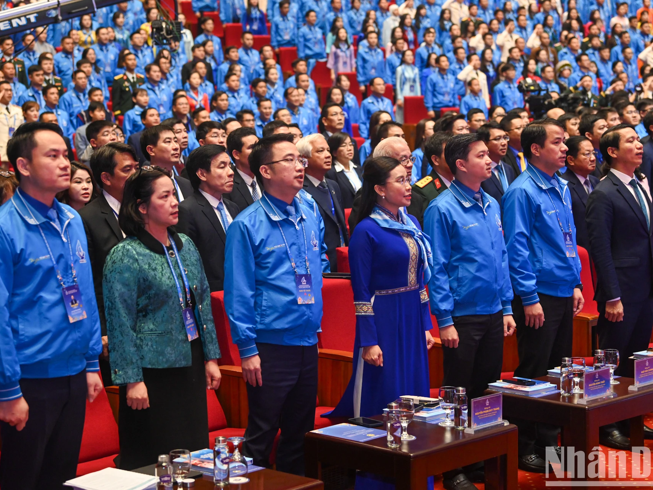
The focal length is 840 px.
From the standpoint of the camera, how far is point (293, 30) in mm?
12995

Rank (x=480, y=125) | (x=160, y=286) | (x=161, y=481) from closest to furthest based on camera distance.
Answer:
(x=161, y=481), (x=160, y=286), (x=480, y=125)

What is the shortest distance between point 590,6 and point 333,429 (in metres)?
15.2

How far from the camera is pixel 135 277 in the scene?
2587mm

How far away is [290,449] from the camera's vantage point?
301 cm

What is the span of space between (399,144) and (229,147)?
1.89m

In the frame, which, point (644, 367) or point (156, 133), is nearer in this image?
point (644, 367)

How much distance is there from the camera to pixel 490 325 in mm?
3405

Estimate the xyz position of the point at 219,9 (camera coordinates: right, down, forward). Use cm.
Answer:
(-171, -375, 1334)

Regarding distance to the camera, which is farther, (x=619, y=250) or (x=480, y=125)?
(x=480, y=125)

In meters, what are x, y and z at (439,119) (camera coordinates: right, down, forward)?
(0.83, -0.92, 6.16)

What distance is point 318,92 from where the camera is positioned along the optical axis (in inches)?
480

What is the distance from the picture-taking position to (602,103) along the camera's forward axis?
1026 centimetres

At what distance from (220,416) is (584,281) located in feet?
7.89

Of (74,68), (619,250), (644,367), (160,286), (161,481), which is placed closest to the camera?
(161,481)

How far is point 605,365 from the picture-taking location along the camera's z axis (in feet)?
10.7

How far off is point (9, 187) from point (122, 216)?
26.1 inches

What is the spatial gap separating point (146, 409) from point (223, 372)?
2.39ft

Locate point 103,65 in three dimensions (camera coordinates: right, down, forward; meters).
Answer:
(-2.91, -2.34, 10.93)

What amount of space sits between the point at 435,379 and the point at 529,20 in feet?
41.1

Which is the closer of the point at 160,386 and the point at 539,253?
the point at 160,386

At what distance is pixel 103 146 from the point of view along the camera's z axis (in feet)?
12.2

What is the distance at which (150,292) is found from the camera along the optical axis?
102 inches
